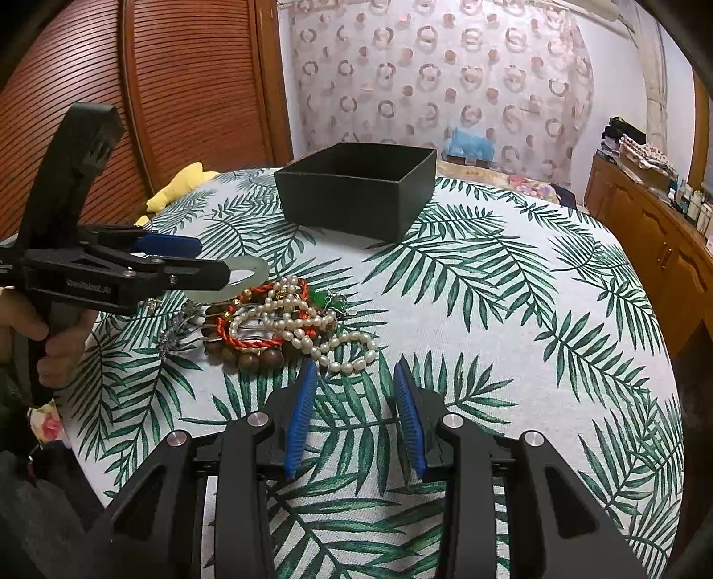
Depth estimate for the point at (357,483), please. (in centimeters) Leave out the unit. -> 10.4
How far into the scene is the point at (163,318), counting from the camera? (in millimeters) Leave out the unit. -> 189
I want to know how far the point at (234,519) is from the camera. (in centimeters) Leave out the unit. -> 4.1
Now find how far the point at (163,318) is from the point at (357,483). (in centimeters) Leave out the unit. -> 19.5
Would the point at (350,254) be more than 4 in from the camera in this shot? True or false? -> true
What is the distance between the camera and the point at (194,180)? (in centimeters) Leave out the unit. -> 63.1
